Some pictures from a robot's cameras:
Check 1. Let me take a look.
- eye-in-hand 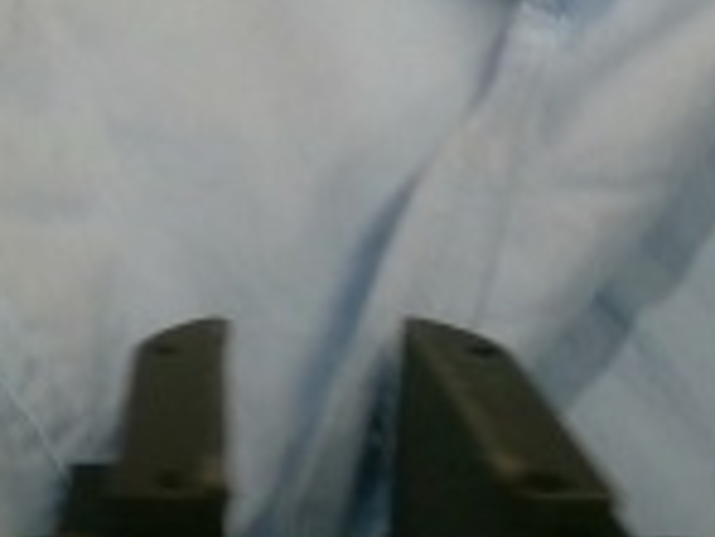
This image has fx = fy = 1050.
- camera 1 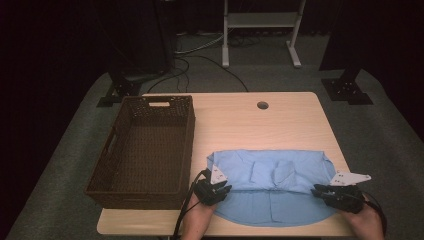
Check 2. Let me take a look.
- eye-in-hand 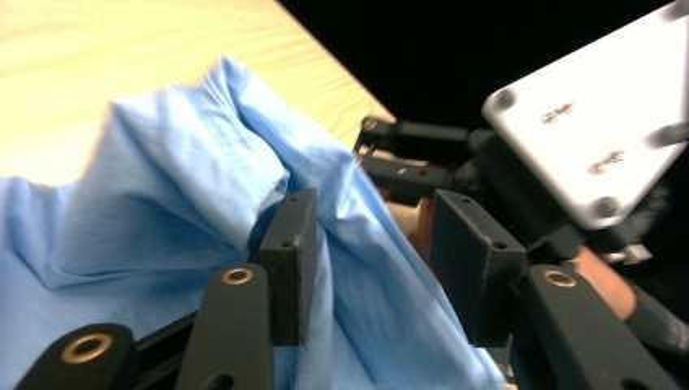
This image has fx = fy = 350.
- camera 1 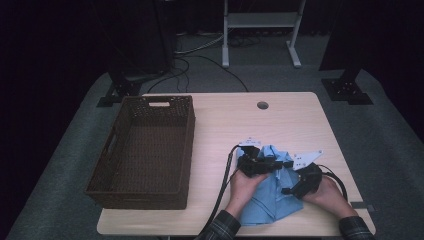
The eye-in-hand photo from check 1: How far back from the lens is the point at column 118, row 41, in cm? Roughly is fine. It's 15 centimeters away.
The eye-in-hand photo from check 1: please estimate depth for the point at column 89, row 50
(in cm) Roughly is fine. About 15 centimeters from the camera.
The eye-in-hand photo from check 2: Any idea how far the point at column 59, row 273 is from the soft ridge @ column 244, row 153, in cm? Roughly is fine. 6 centimeters
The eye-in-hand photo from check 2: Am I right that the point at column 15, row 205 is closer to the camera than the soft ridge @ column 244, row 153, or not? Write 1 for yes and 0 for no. 0
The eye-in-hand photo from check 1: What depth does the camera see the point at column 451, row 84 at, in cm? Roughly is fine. Its depth is about 15 centimeters.
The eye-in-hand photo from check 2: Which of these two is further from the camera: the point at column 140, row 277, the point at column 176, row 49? I think the point at column 176, row 49.
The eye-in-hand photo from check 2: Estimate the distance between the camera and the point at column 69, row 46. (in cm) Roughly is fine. Approximately 18 centimeters.
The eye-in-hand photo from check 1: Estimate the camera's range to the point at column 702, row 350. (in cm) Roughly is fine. Roughly 13 centimeters from the viewpoint.
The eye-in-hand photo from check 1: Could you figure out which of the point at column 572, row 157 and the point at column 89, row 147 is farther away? The point at column 89, row 147 is more distant.
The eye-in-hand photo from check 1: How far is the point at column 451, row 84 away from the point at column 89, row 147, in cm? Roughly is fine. Best guess: 5 centimeters.
